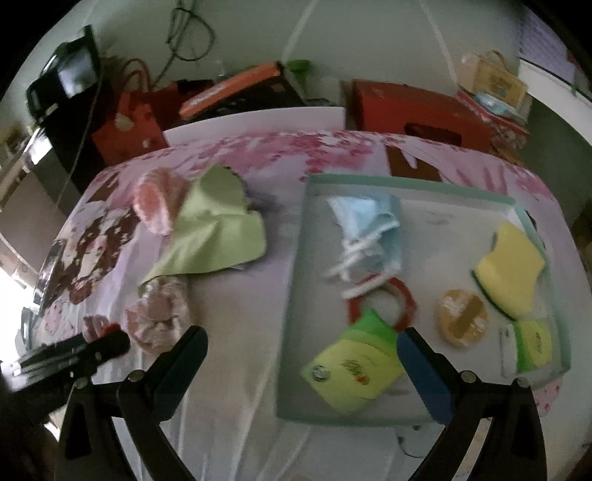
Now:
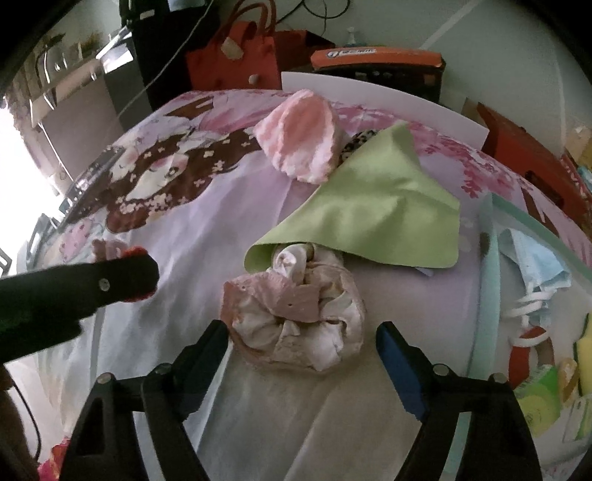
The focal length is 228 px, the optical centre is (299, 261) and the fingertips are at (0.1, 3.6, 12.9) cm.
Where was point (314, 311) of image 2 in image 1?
[167, 313]
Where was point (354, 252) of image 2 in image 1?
[186, 272]
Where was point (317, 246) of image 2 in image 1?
[165, 275]
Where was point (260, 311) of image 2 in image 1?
[145, 321]
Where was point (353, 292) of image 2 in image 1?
[182, 296]
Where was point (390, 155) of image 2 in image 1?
[197, 198]
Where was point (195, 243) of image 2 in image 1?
[117, 295]
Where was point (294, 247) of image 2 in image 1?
[153, 281]
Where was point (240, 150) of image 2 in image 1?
[135, 220]
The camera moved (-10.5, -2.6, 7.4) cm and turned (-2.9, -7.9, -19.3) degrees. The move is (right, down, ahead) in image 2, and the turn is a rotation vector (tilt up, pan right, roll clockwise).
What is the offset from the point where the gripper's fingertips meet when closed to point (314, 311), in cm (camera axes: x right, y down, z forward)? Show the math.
In image 1: (167, 313)
Lens distortion: too large to triangulate
Depth by eye ≈ 10.8 cm
Right of the camera = (x - centre x) · depth / focal length = (314 - 299) · 10.8 / 228 = 0.7 cm
Down from the camera = (y - centre y) · depth / focal length = (311 - 261) · 10.8 / 228 = 2.4 cm
From the fingertips = (right, down, depth) - fingertips = (0.7, 2.4, 10.8) - (0.1, 3.6, 12.9) = (0.6, -1.2, -2.1) cm
Would closing now pinch that exact spot? maybe
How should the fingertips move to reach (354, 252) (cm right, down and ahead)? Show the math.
In image 1: (186, 272)
Lens distortion: too large to triangulate
Depth by eye ≈ 12.8 cm
Right of the camera = (x - centre x) · depth / focal length = (354 - 299) · 12.8 / 228 = 3.1 cm
Down from the camera = (y - centre y) · depth / focal length = (252 - 261) · 12.8 / 228 = -0.5 cm
From the fingertips = (right, down, depth) - fingertips = (3.1, -0.5, 12.8) - (0.1, 3.6, 12.9) = (3.0, -4.1, -0.1) cm
Would closing now pinch that exact spot? no
